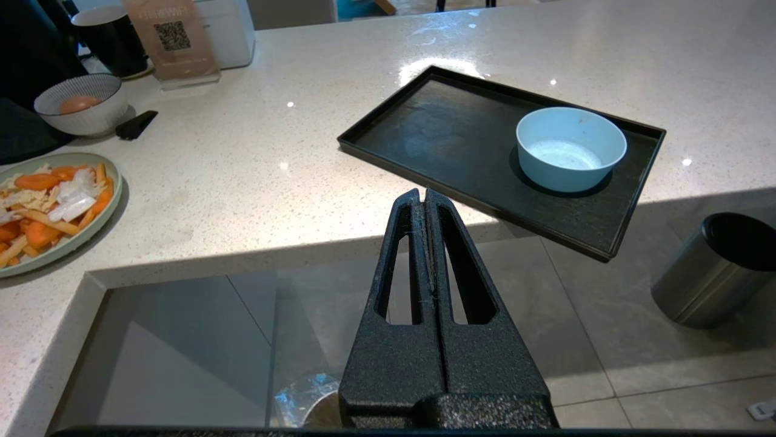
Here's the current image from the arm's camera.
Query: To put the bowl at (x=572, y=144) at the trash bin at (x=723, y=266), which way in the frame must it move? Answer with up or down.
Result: down
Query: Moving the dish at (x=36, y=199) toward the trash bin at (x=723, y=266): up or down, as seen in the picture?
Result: down
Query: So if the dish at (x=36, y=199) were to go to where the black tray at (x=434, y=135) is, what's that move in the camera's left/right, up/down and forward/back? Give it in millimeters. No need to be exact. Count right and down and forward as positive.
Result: (479, -93, 87)
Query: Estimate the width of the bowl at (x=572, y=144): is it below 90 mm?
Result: No.
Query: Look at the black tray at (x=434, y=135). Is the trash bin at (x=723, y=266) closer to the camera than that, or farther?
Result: farther
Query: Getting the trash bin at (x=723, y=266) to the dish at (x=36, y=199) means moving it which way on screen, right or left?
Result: left
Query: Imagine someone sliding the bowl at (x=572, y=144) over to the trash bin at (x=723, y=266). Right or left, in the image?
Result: right
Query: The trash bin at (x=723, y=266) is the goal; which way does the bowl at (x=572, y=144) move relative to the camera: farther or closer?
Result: farther
